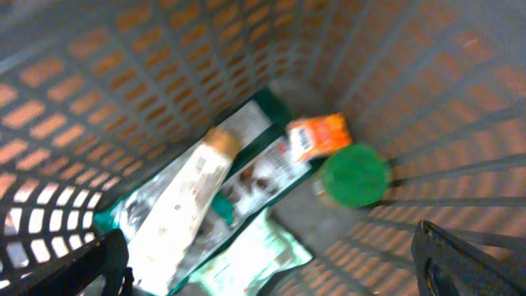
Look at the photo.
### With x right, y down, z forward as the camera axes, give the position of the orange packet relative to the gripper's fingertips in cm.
(7.0, -5.2, 24.8)

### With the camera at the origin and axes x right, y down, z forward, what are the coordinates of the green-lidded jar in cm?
(9.3, 3.4, 28.6)

